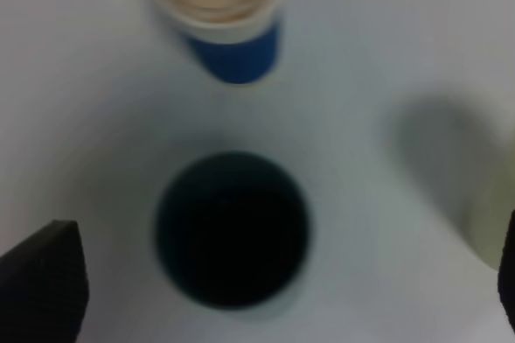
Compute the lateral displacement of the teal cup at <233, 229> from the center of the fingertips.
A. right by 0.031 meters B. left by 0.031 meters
B
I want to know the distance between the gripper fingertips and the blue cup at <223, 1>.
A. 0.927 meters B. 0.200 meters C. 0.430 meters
B
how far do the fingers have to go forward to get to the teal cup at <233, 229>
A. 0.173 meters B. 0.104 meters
A
